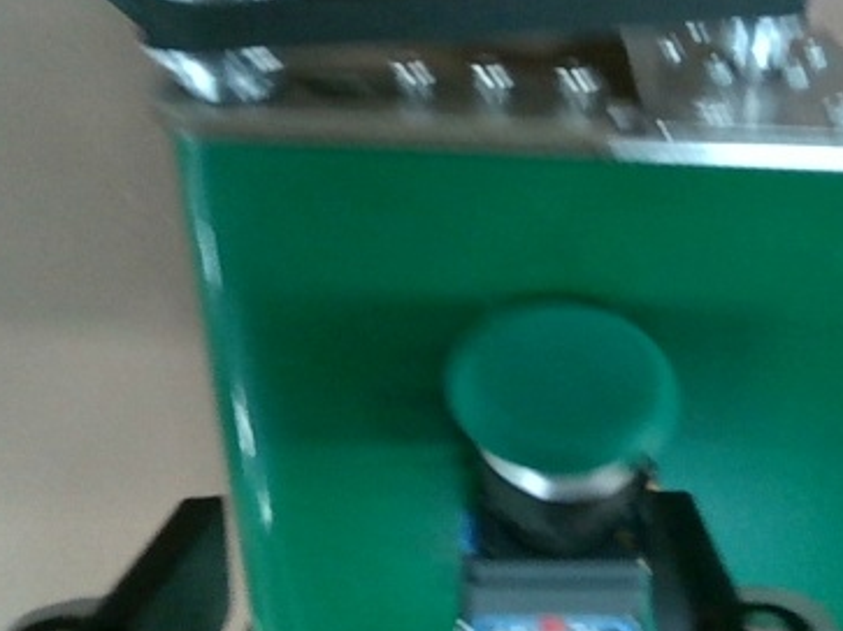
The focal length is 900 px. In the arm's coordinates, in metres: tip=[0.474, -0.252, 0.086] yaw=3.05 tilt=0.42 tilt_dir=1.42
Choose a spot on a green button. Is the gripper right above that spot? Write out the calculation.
Green button: pixel (563, 432)
Spot straight below the gripper: (449, 434)
Error right in the picture ≈ 0.023 m
Error up in the picture ≈ 0.017 m
Picture right, in the arm's axes = (cos(yaw), sin(yaw)) = (cos(3.05), sin(3.05)) = (-0.996, 0.091)
Picture up, in the arm's axes = (-sin(yaw), cos(yaw)) = (-0.091, -0.996)
Move = error right · picture right + error up · picture up = 0.023 · (-0.996, 0.091) + 0.017 · (-0.091, -0.996) = (-0.024, -0.015) m
Target = tip + move = (0.474, -0.252) + (-0.024, -0.015) = (0.450, -0.267) m
Distance to move = √((-0.024)² + (-0.015)²) = 0.028 m
Lined up (within 0.02 m)? 0.028 ≥ 0.02, so no
